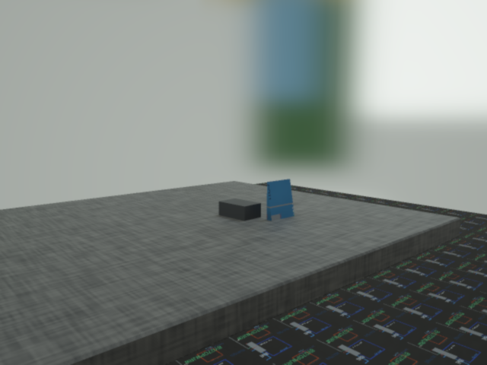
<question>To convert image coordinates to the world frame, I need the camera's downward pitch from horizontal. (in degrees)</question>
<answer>8</answer>
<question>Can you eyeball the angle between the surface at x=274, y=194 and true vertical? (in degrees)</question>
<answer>11</answer>
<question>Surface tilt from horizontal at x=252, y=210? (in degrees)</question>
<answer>90</answer>
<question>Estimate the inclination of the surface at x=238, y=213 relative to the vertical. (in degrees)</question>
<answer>0</answer>
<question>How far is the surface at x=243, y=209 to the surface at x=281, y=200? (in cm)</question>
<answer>5.9</answer>
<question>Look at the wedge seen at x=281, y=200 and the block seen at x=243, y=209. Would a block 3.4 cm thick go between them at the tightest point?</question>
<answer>Nope.</answer>
